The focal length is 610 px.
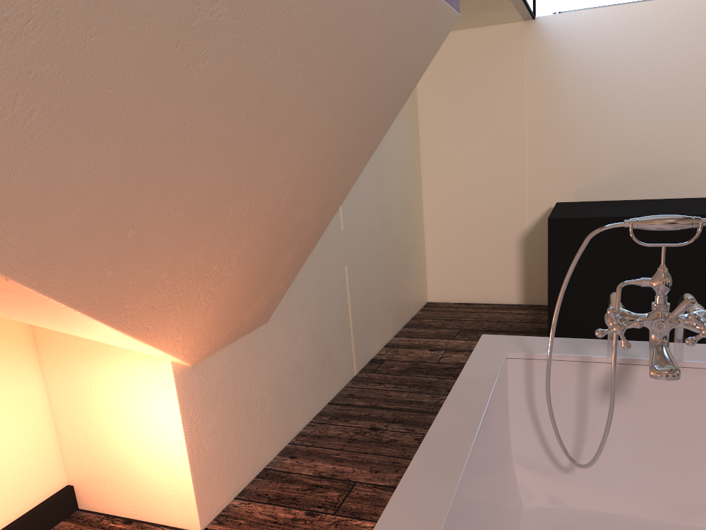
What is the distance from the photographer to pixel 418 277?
443 centimetres

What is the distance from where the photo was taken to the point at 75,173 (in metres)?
0.86

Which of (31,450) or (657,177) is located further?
(657,177)

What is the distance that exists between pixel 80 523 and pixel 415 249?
2845 millimetres

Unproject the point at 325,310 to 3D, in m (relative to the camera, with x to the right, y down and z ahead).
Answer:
(-0.13, 0.10, 2.90)

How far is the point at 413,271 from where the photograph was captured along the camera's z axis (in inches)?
170

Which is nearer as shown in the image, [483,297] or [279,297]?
[279,297]

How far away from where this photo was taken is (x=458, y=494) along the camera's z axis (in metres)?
0.99

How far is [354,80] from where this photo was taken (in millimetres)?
1487

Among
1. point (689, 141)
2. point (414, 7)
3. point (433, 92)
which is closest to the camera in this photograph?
point (414, 7)

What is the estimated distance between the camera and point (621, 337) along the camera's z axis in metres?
1.24

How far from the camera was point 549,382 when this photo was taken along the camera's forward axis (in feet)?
4.57

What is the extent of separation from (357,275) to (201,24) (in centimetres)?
244

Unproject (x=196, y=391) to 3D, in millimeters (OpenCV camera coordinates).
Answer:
(-504, 329, 1971)

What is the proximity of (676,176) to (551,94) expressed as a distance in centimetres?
95

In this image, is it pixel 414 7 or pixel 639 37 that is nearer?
pixel 414 7

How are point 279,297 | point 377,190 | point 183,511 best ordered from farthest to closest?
point 377,190
point 279,297
point 183,511

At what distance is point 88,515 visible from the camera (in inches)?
85.4

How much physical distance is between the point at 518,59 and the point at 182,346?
328 cm

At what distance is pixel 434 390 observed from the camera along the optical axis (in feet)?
9.93

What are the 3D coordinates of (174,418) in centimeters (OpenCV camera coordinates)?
(-56, 40, 191)

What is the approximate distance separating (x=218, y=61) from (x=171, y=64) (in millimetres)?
109

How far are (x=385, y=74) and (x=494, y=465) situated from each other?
40.8 inches
